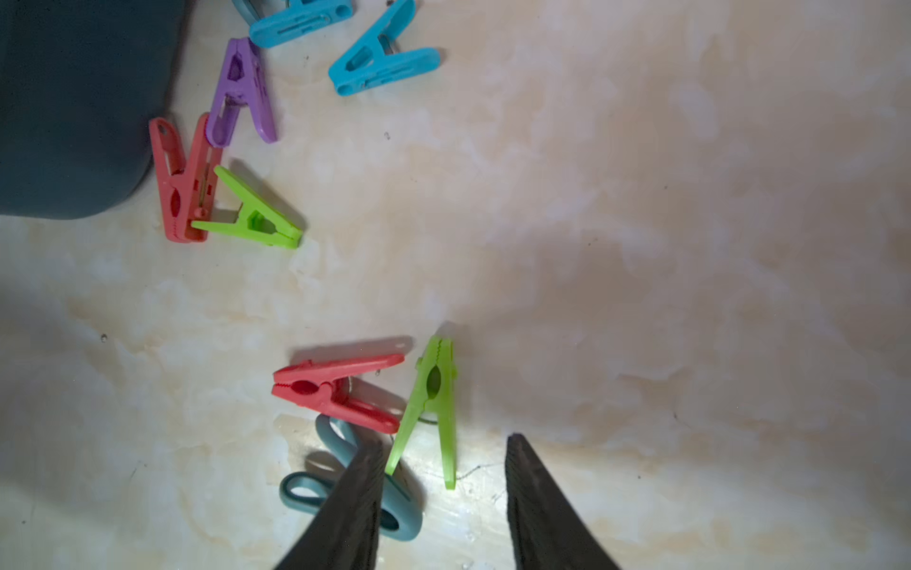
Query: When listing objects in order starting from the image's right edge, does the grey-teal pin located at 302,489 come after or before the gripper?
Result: after
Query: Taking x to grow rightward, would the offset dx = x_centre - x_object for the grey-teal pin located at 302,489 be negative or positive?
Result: positive
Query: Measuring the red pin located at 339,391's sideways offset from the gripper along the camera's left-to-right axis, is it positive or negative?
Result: negative
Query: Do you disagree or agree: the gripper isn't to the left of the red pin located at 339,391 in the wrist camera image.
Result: agree
